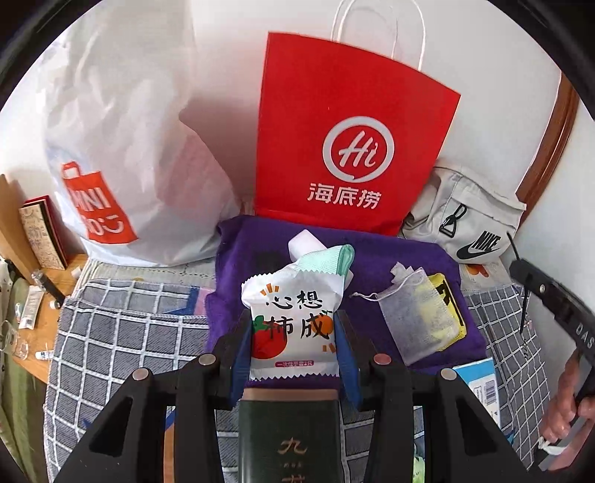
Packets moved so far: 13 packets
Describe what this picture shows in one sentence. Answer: A black gripper holds a white snack packet with red tomato pictures above a cluttered surface with a checked cloth, a purple fabric item, a red paper bag, a white plastic bag and a white Nike bag.
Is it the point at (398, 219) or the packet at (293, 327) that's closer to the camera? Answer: the packet at (293, 327)
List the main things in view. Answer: Snack packet, red paper bag, white plastic bag, white Nike bag, purple fabric item, face mask, dark green box, checked cloth, black gripper
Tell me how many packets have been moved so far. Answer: 13 packets have been moved so far.
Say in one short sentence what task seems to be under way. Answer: The gripper seems to be picking up or moving a white snack packet.
